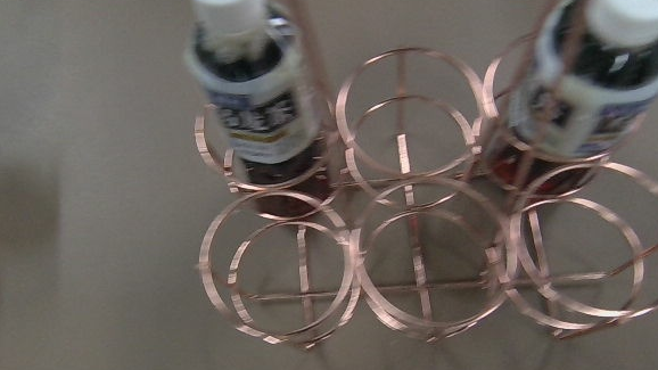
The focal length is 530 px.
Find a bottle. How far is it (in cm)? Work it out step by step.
Location: (241, 55)
Endpoints: (207, 93), (297, 45)
Span in pixels = √((297 - 207)² + (93 - 45)²) = 102 px
Real span ≈ 5.6 cm
Depth = focal length × real span / span in pixels = 530 × 5.6 / 102 = 29.1 cm
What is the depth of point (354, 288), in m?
0.404
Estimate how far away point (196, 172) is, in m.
0.452
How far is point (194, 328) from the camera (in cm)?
40.7
